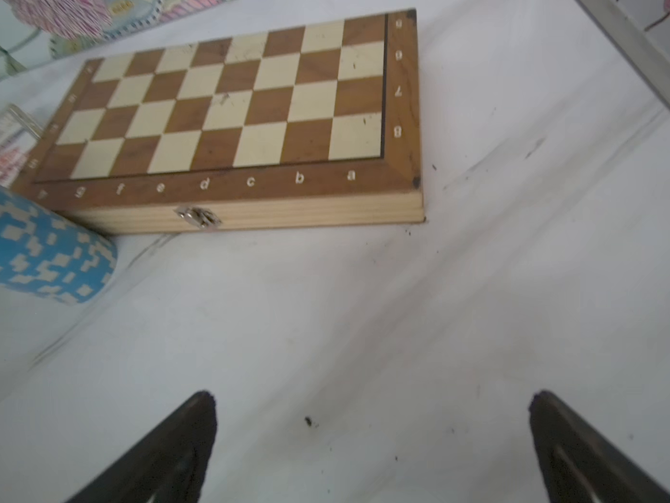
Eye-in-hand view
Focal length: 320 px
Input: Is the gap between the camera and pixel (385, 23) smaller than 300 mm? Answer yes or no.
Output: Yes.
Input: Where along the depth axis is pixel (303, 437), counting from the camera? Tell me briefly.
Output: That's 144 mm.
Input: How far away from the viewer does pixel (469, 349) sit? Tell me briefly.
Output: It's 136 mm away.
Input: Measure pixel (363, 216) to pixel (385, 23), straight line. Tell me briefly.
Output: About 113 mm, straight-line.
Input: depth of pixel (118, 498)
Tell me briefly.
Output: It's about 69 mm away.
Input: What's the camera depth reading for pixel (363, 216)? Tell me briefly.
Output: Estimated at 159 mm.
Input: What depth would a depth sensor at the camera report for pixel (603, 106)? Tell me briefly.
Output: Depth: 156 mm.
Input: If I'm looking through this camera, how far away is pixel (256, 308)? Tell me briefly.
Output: 172 mm or so.
